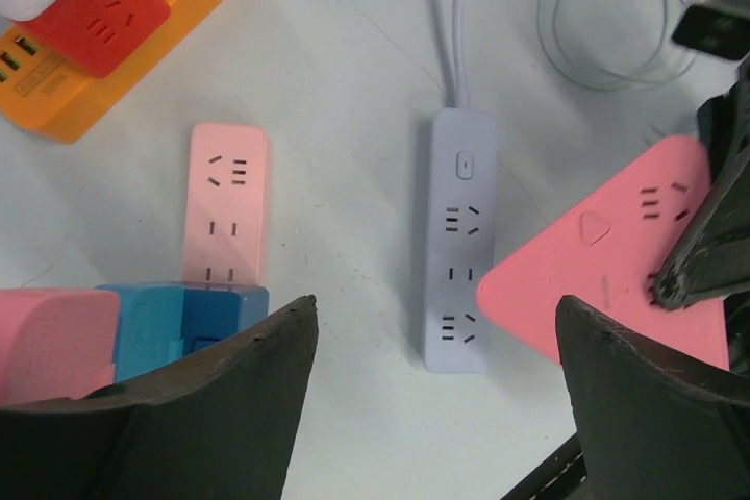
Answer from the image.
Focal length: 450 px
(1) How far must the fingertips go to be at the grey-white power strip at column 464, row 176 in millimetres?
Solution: 160 mm
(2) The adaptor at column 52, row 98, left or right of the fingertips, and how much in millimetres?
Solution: left: 218 mm
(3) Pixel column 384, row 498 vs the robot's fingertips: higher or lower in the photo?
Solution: lower
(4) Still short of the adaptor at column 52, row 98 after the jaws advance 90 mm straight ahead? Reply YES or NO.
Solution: YES
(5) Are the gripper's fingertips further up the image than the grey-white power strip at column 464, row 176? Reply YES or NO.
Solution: NO
